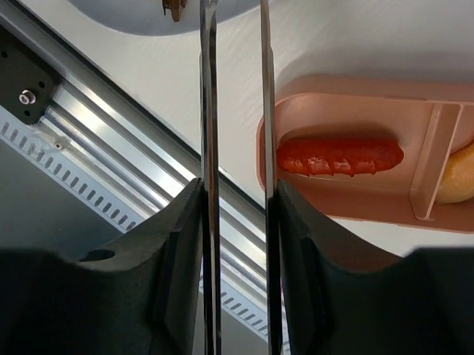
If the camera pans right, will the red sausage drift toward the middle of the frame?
yes
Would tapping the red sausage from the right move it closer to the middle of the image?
yes
